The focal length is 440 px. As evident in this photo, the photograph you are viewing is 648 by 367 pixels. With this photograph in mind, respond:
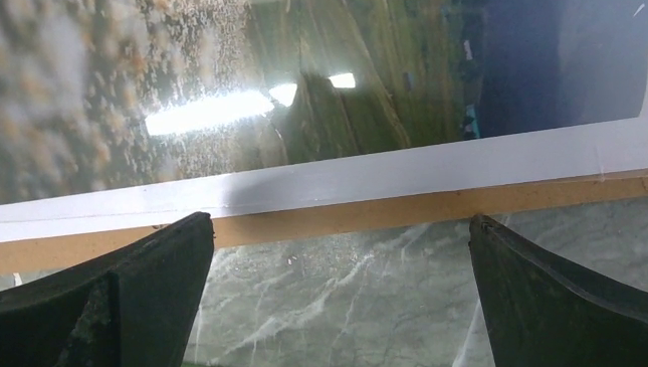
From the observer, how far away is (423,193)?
0.145m

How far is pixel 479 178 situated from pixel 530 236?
28 mm

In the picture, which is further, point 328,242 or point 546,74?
point 328,242

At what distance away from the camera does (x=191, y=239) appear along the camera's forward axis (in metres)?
0.133

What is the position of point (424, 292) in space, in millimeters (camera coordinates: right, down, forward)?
(38, 40, 162)

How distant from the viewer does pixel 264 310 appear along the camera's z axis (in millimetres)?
182

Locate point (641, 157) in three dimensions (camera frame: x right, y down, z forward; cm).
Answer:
(9.7, -0.8, 12.5)

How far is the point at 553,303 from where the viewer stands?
0.275 feet

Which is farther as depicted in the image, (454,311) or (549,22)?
(454,311)

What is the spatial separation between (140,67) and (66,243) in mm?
84

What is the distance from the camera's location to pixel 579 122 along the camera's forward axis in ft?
0.415

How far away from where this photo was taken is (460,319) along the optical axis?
0.162 meters

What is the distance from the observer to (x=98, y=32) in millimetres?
155

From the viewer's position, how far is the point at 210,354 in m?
0.195

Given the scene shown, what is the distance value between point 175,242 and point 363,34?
0.082m

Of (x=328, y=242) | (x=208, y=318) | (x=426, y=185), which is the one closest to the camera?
(x=426, y=185)

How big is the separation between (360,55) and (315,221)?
0.060 m

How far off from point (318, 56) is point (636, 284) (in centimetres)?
13.2

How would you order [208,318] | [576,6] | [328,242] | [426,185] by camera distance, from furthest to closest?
1. [208,318]
2. [328,242]
3. [426,185]
4. [576,6]

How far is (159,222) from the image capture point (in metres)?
0.174

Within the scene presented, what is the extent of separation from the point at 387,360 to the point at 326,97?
0.107m

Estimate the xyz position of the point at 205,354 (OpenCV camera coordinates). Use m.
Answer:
(-0.051, 0.074, 0.196)

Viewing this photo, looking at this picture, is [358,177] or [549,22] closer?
[549,22]
